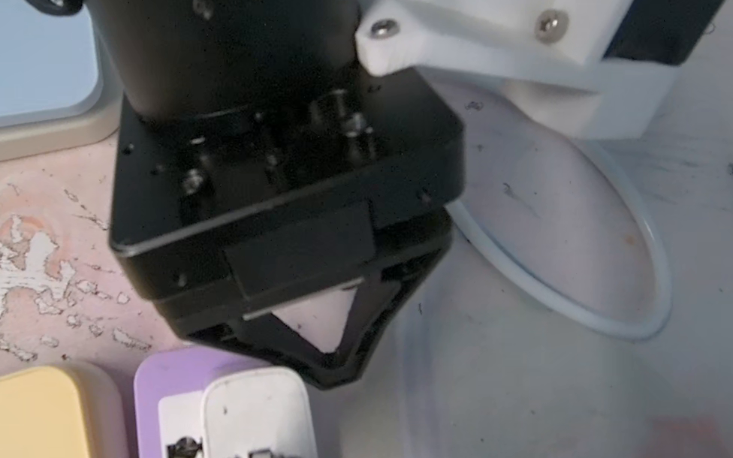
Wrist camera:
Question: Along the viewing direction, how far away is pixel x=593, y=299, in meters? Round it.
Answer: About 0.26 meters.

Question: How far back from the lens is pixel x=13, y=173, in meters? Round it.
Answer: It's about 0.18 meters away.

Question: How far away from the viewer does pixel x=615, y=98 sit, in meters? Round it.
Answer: About 0.12 meters from the camera.

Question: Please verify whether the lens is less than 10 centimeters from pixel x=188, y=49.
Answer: yep

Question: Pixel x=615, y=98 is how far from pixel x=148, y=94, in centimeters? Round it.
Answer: Somewhere around 10 centimeters.

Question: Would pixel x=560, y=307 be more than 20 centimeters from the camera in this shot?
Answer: yep

